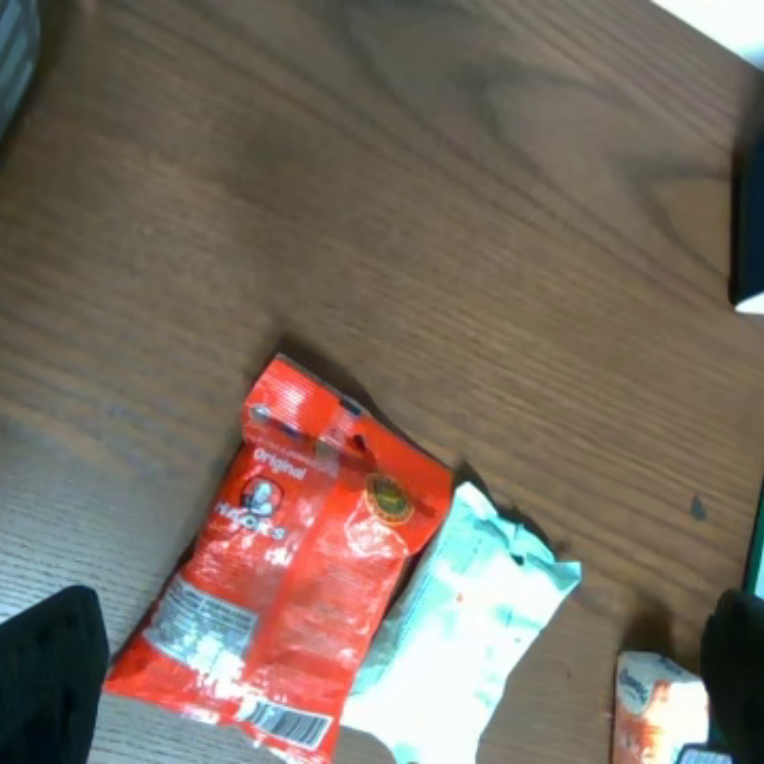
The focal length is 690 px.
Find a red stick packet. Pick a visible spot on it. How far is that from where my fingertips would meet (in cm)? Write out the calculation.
Where the fingertips would meet: pixel (392, 627), depth ~ 9.5 cm
Red stick packet: pixel (247, 650), depth ~ 29.7 cm
Ahead = object depth - fingertip depth = 29.7 - 9.5 = 20.2 cm
Right of the fingertips ~ -6.5 cm
Down from the fingertips ~ 8.2 cm
Total distance = sqrt(ahead**2 + right**2 + down**2) = sqrt(20.2**2 + (-6.5)**2 + 8.2**2) = 22.7 cm
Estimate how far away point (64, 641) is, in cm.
8.5
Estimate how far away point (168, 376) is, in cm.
32.1
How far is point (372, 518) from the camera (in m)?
0.314
